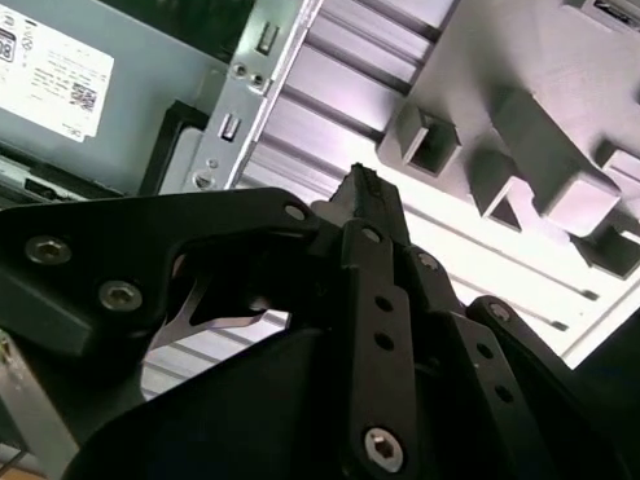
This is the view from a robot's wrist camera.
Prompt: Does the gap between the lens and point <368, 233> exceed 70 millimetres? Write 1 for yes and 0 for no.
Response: 1

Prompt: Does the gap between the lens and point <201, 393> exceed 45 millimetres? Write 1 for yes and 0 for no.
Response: 1

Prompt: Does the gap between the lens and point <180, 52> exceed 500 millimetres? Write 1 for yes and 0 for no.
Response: 0

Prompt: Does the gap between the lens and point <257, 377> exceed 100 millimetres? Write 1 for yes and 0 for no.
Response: 0

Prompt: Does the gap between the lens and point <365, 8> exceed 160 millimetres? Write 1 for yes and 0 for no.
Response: 1

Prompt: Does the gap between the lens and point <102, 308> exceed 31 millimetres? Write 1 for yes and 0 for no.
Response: 1

